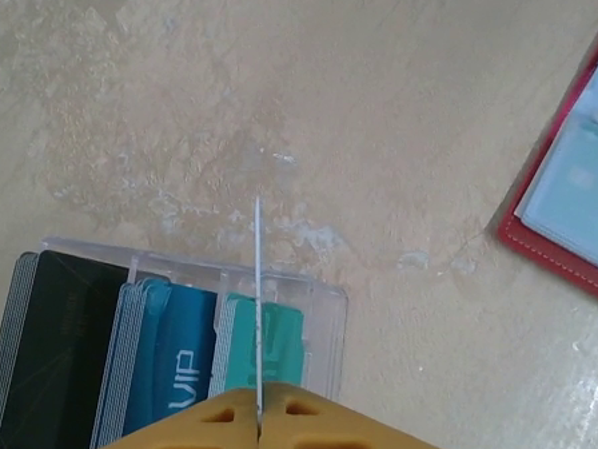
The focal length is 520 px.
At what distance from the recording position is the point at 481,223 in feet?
0.83

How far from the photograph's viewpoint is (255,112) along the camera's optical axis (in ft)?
0.86

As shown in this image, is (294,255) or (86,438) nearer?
(86,438)

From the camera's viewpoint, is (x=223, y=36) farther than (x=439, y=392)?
Yes

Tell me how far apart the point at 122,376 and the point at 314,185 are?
0.418 ft

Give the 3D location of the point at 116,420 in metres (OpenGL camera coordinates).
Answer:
(-0.061, -0.066, -0.170)

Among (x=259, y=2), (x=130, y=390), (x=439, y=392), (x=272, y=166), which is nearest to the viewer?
(x=130, y=390)

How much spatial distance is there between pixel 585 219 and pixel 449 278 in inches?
2.59

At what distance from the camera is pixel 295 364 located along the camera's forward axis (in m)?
0.21

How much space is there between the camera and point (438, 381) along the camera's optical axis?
0.773 ft

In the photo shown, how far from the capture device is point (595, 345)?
0.789ft

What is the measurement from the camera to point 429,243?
0.818 ft

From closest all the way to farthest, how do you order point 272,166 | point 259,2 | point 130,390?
1. point 130,390
2. point 272,166
3. point 259,2

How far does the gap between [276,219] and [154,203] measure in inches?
2.40

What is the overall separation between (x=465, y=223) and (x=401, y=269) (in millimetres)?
38

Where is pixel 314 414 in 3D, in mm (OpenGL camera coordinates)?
(2, -29, -80)

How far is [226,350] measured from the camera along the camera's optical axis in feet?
0.60

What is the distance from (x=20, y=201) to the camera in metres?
0.25

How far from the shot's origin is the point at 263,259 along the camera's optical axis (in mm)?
246

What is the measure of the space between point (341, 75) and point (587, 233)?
0.14 meters

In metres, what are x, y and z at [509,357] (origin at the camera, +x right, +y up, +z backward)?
(0.092, -0.059, -0.239)

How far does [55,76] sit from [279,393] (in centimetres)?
24.5

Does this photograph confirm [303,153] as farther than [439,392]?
Yes
